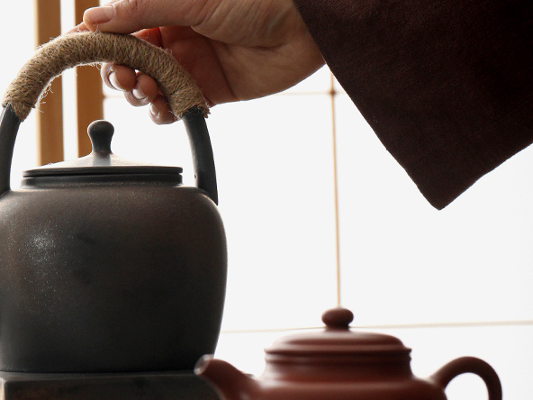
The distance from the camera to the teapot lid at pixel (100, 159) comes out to 101 centimetres.
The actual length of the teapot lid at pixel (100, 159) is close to 10 centimetres.
